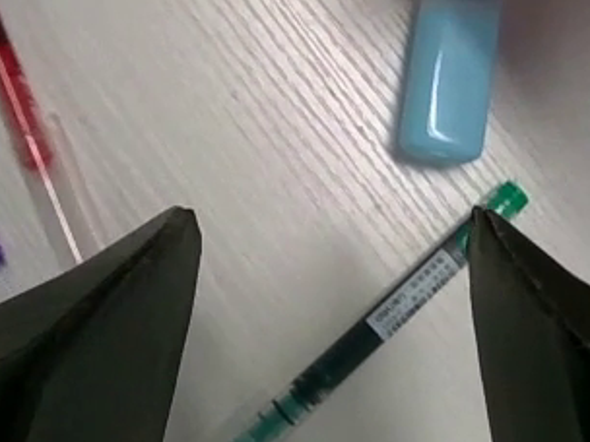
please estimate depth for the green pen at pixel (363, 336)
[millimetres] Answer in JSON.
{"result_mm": 216}

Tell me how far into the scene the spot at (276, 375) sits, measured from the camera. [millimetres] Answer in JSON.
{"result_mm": 221}

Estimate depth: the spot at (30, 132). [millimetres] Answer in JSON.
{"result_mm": 216}

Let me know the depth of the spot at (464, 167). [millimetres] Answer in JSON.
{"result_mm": 224}

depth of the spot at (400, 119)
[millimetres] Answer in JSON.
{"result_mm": 223}

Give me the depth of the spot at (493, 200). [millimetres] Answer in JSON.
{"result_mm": 220}

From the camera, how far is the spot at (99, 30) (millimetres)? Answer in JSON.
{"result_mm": 221}

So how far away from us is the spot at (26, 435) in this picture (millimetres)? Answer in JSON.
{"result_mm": 81}

